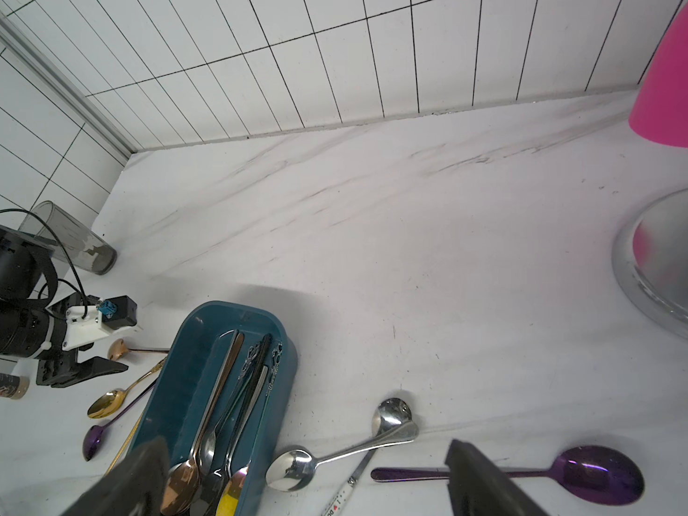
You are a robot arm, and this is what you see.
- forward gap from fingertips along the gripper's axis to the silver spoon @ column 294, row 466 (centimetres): 15
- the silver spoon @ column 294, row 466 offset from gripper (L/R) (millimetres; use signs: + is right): -13
